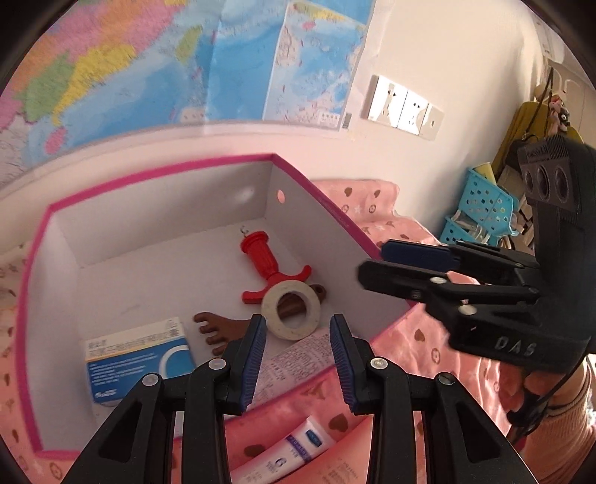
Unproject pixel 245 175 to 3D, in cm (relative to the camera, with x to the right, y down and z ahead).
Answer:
(-6.7, -10.9, 26.8)

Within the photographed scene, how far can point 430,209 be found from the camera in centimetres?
65.9

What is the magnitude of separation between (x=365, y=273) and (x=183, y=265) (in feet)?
0.712

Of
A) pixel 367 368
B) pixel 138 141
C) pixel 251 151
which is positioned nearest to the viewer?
pixel 367 368

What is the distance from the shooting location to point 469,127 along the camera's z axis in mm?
458

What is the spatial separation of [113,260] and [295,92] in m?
0.325

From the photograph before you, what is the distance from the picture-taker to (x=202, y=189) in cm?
24.9

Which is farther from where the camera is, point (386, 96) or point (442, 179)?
point (442, 179)

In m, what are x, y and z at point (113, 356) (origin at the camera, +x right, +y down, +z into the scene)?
(-0.160, 0.081, 0.136)

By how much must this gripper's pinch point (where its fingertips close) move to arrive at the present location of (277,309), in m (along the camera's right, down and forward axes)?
(-0.021, 0.011, 0.091)

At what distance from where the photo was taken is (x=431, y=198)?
619 mm

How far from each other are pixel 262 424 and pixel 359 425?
3.43 inches

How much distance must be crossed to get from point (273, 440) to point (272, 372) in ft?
0.210

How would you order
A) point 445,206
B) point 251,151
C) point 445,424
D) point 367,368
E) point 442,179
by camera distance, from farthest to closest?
point 445,206 → point 442,179 → point 251,151 → point 367,368 → point 445,424

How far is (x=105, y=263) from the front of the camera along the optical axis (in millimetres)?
218

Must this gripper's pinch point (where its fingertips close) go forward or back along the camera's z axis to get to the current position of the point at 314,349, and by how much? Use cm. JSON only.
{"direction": "forward", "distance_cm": 6.9}

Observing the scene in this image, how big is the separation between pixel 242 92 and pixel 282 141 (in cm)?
9.7

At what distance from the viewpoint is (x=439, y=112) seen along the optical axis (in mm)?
371

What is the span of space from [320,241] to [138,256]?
229mm

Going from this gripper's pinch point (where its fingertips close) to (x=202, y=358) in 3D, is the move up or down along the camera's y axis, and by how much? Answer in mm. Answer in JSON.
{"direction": "down", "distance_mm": 52}

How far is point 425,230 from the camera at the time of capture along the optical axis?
445mm

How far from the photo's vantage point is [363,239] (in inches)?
7.62

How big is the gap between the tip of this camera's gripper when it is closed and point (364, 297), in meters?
0.098

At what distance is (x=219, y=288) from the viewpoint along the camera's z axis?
0.242m

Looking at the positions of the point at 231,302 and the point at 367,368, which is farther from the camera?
the point at 231,302

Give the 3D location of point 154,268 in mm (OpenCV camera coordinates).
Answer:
(-175, 7, 237)

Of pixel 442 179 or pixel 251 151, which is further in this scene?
pixel 442 179
